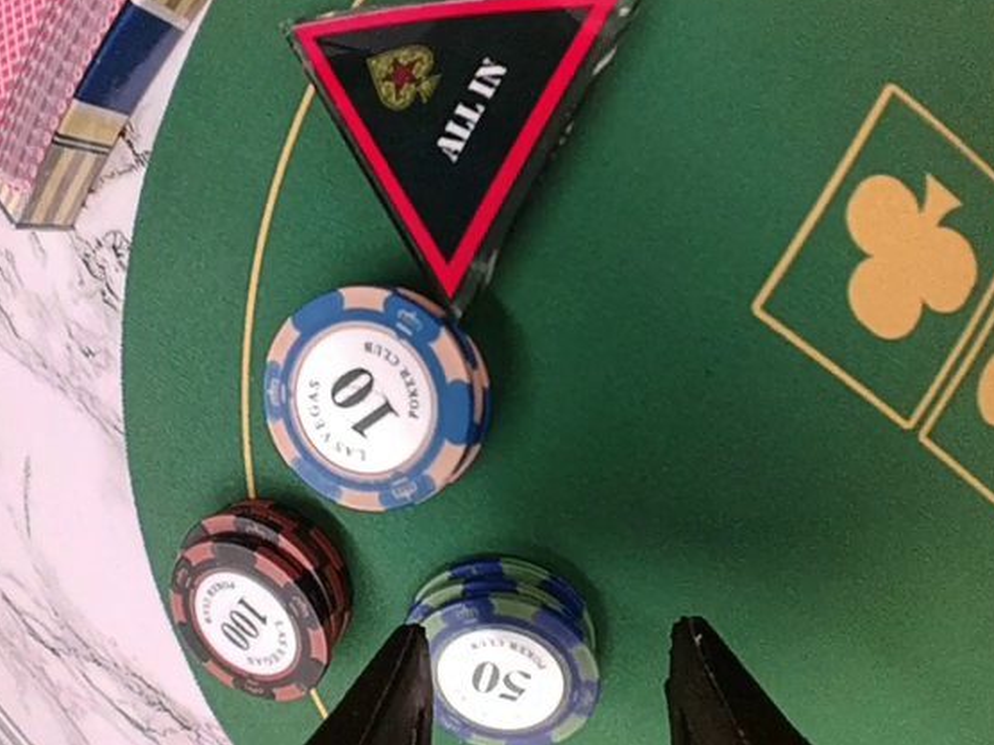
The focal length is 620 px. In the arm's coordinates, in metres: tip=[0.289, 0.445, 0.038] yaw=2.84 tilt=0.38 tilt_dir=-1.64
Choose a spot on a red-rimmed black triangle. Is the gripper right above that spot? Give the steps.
Red-rimmed black triangle: at (462, 99)
Going straight down, the gripper lands at: (558, 610)
Gap right in the image ~ -0.015 m
Gap up in the image ~ 0.093 m
Image right, in the arm's axes = (cos(yaw), sin(yaw)) = (cos(2.84), sin(2.84)) = (-0.955, 0.297)
Image up, in the arm's axes = (-sin(yaw), cos(yaw)) = (-0.297, -0.955)
Move = gap right * image right + gap up * image up = -0.015 * (-0.955, 0.297) + 0.093 * (-0.297, -0.955) = (-0.013, -0.093) m
New position = tip + move = (0.289, 0.445) + (-0.013, -0.093) = (0.276, 0.352) m
Length of the move = sqrt((-0.013)**2 + (-0.093)**2) = 0.094 m
Lined up (within 0.02 m)? 0.094 >= 0.02, so no
